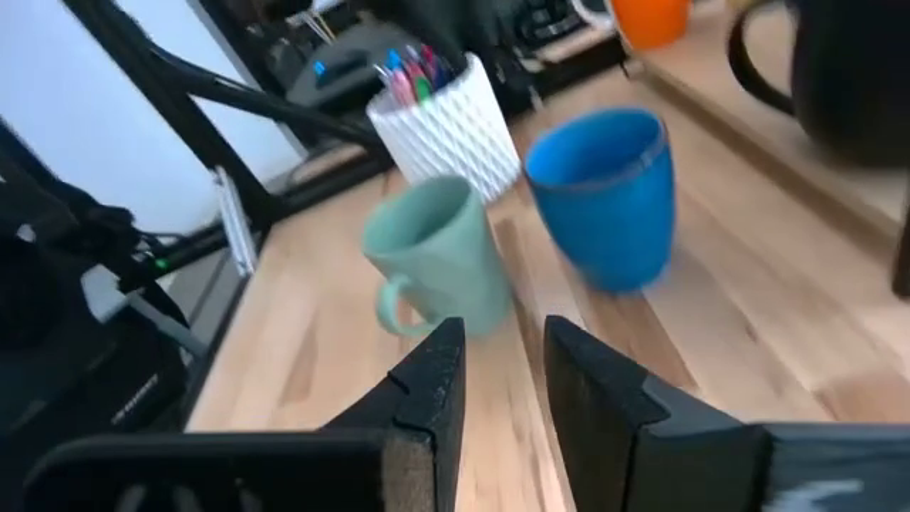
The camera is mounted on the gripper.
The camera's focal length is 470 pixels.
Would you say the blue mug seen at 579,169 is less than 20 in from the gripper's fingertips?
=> Yes
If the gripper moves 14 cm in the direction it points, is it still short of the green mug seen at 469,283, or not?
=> Yes
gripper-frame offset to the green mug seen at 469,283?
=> Left: 0.3 in, down: 2.8 in, forward: 7.6 in
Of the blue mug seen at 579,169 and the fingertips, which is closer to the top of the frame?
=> The blue mug seen at 579,169
